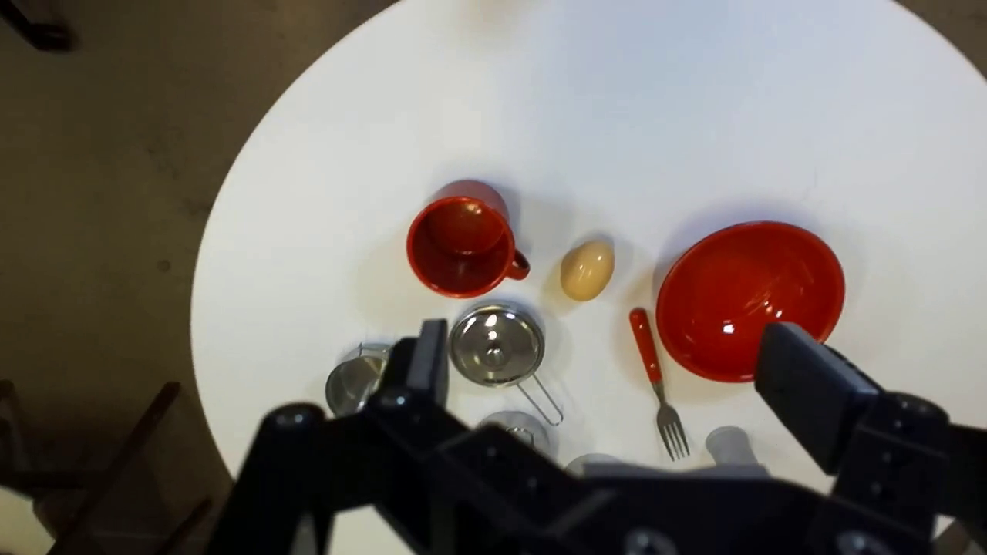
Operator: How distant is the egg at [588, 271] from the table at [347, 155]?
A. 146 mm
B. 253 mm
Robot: B
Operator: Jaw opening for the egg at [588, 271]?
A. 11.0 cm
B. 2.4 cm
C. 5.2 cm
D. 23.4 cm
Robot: C
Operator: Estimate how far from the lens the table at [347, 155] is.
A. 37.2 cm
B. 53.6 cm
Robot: B
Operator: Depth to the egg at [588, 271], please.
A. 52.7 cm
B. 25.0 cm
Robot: A
